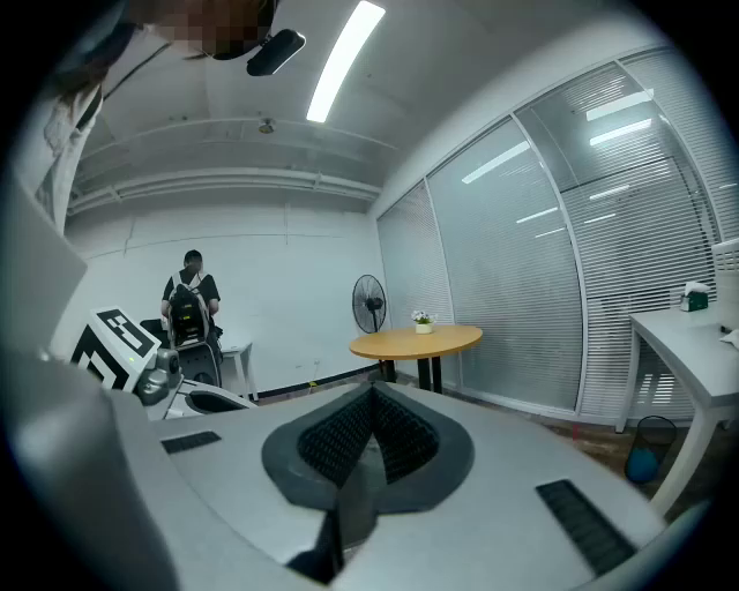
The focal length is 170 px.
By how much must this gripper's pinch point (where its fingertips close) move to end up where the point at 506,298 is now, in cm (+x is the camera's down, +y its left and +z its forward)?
(-4.7, -107.2, 109.2)

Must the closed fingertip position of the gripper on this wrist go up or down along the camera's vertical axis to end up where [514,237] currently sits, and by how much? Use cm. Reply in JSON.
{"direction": "up", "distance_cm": 51.9}

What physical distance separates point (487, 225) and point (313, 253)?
7.096 ft

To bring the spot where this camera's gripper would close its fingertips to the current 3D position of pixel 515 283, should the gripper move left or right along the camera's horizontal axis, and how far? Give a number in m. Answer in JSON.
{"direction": "right", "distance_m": 1.102}

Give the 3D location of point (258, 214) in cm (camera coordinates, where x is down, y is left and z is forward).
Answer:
(-118.1, 162.7, 206.0)

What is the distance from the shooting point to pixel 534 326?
101.1cm

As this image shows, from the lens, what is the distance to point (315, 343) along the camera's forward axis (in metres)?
2.31

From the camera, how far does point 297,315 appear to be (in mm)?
2226

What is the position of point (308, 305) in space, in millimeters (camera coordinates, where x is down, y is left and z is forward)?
(106, 886, 2309)

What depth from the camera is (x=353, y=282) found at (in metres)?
2.65

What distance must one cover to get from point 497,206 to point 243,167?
274.3 centimetres

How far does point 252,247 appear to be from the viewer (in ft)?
6.58

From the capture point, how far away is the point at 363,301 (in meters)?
2.35

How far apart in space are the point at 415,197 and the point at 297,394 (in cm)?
289.7

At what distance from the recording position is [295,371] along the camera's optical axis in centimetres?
213.0

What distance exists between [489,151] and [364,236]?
2.11 m

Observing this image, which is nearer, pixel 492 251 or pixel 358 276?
pixel 492 251

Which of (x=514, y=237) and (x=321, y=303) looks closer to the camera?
(x=514, y=237)

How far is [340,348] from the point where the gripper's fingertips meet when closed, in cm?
250.1

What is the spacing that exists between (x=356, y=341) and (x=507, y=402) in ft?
4.68

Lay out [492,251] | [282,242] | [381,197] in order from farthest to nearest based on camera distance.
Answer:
[381,197] > [282,242] > [492,251]

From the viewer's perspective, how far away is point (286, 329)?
7.021ft

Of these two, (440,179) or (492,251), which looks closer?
(492,251)

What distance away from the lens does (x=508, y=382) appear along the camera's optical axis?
1.17 m

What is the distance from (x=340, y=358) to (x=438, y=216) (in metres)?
2.25

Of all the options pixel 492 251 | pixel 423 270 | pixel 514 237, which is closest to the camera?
pixel 514 237

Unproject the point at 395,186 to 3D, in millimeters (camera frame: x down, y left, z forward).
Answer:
(-1588, -316, 2227)
